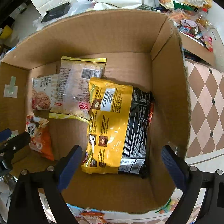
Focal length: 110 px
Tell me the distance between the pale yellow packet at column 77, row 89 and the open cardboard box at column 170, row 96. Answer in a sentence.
The distance separating the pale yellow packet at column 77, row 89 and the open cardboard box at column 170, row 96 is roughly 0.142 m.
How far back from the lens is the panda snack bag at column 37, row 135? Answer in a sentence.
Along the camera's viewing axis, the panda snack bag at column 37, row 135 is 0.169 m out.
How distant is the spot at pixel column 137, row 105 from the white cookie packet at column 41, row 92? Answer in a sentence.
As the crow flies, the white cookie packet at column 41, row 92 to the spot at pixel column 137, row 105 is 0.190 m.
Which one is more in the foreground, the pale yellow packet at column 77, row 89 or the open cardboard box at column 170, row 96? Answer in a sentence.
Comparing how far the pale yellow packet at column 77, row 89 and the open cardboard box at column 170, row 96 are from the camera, the nearer is the open cardboard box.
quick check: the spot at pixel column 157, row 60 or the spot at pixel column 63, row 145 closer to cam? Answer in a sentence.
Between the spot at pixel column 157, row 60 and the spot at pixel column 63, row 145, the one closer to the camera is the spot at pixel column 157, row 60.
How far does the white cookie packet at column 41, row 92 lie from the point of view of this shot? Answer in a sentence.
Relative to the camera, the white cookie packet at column 41, row 92 sits at a depth of 0.184 m.
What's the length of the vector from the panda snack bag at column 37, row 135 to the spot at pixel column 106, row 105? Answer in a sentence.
Between the panda snack bag at column 37, row 135 and the spot at pixel column 106, row 105, the distance is 0.150 m.
